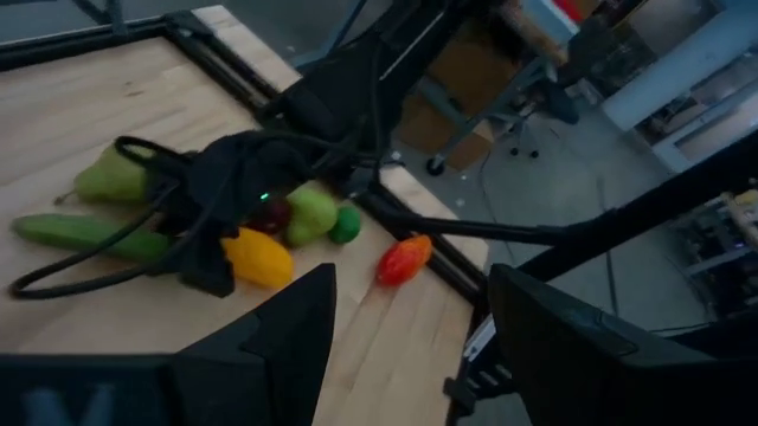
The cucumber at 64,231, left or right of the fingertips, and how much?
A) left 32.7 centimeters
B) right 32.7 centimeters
A)
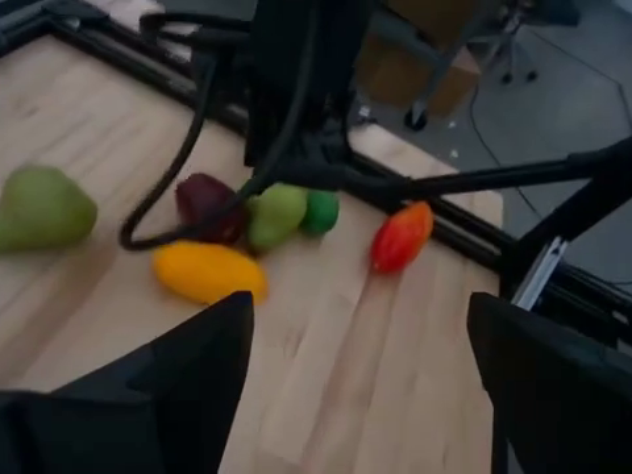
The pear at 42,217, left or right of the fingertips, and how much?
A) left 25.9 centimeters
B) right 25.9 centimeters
A)
